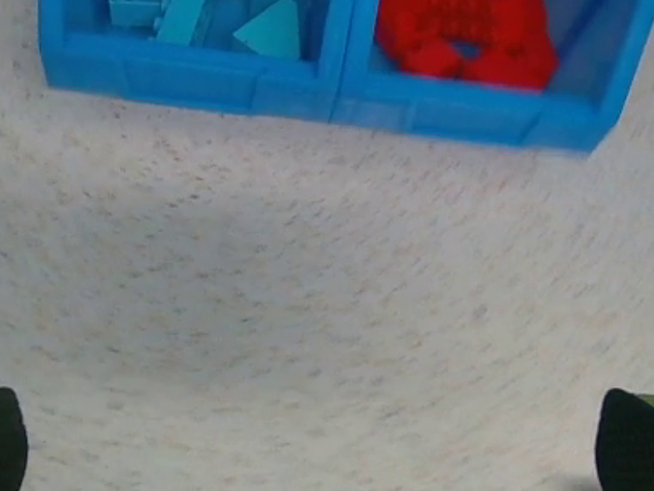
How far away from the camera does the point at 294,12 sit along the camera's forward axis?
15.13 inches

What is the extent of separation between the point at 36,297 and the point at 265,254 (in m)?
0.11

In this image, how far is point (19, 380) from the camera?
0.30m

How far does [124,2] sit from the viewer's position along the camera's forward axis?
37.8 centimetres

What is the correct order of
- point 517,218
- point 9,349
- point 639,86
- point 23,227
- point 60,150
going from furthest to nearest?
point 639,86 > point 517,218 > point 60,150 > point 23,227 > point 9,349

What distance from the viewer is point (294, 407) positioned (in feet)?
1.04

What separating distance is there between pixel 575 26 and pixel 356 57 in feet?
0.49

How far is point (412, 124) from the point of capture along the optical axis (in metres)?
0.37

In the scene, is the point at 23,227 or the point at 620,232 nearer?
the point at 23,227

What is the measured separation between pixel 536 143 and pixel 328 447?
0.660 feet

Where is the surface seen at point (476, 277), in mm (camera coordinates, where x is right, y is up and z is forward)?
(80, -16, 365)

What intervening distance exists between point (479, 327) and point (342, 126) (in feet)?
0.46

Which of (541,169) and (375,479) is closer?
(375,479)

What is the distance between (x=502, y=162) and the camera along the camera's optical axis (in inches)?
15.96

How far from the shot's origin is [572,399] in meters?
0.34

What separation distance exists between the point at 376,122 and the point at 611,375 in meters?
0.18

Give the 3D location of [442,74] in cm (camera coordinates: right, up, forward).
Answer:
(6.8, 10.1, 39.0)

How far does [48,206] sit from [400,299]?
0.19 meters

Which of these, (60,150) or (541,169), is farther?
(541,169)

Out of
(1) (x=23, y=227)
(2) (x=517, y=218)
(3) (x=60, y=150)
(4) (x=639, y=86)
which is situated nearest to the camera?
(1) (x=23, y=227)

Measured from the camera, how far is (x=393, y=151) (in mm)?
395

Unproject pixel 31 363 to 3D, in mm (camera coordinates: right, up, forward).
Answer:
(-134, -53, 303)

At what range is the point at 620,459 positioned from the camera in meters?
0.09
